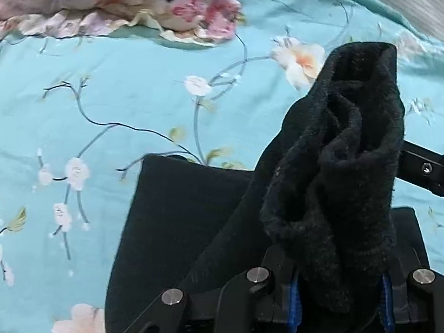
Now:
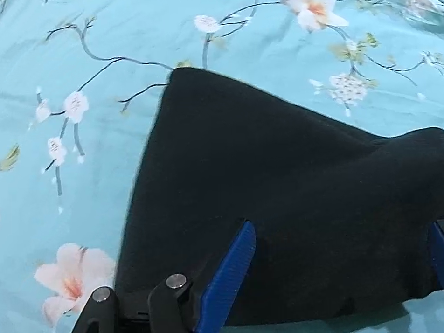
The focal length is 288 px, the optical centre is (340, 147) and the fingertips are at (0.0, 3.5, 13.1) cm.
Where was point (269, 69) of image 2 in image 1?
[258, 133]
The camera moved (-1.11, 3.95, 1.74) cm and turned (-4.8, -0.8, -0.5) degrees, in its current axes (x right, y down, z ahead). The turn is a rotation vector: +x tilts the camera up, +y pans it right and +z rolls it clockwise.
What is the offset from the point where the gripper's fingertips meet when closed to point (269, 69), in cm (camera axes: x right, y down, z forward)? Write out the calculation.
Same point in image 1: (258, 133)
Lens distortion: too large to triangulate
Depth by eye ≈ 28.6 cm
Right of the camera ≈ -7.4 cm
Down from the camera ≈ -8.1 cm
Offset = (right, down, depth) − fingertips = (-7.4, -8.1, 28.6) − (0.0, 3.5, 13.1) = (-7.4, -11.6, 15.5) cm
Between the fingers? no
